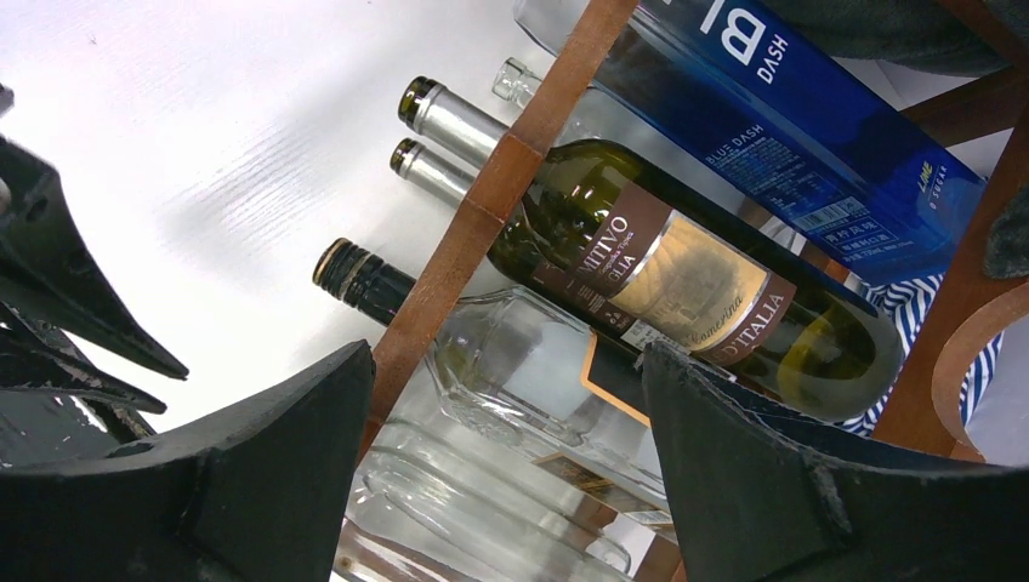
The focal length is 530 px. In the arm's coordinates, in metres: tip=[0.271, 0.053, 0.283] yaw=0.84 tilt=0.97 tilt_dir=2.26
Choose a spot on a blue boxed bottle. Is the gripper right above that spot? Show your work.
Blue boxed bottle: pixel (716, 73)
Going straight down, the gripper lands at: (455, 341)
Offset right in the image ~ 0.120 m
Offset up in the image ~ 0.132 m
Image right, in the arm's axes = (cos(yaw), sin(yaw)) = (cos(0.84), sin(0.84)) = (0.667, 0.745)
Image up, in the arm's axes = (-sin(yaw), cos(yaw)) = (-0.745, 0.667)
Move = offset right * image right + offset up * image up = 0.120 * (0.667, 0.745) + 0.132 * (-0.745, 0.667) = (-0.018, 0.177) m
Target = tip + move = (0.271, 0.053) + (-0.018, 0.177) = (0.253, 0.230) m
Distance to move = sqrt((-0.018)**2 + 0.177**2) = 0.178 m
Lined up (within 0.02 m)? 0.178 >= 0.02, so no
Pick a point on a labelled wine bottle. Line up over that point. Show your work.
Labelled wine bottle: pixel (683, 267)
Going straight down, the gripper lands at: (455, 341)
Offset right in the image ~ 0.108 m
Offset up in the image ~ 0.037 m
Image right, in the arm's axes = (cos(yaw), sin(yaw)) = (cos(0.84), sin(0.84)) = (0.667, 0.745)
Image up, in the arm's axes = (-sin(yaw), cos(yaw)) = (-0.745, 0.667)
Move = offset right * image right + offset up * image up = 0.108 * (0.667, 0.745) + 0.037 * (-0.745, 0.667) = (0.044, 0.105) m
Target = tip + move = (0.271, 0.053) + (0.044, 0.105) = (0.315, 0.158) m
Distance to move = sqrt(0.044**2 + 0.105**2) = 0.114 m
Lined up before the move (within 0.02 m)? 0.114 >= 0.02, so no
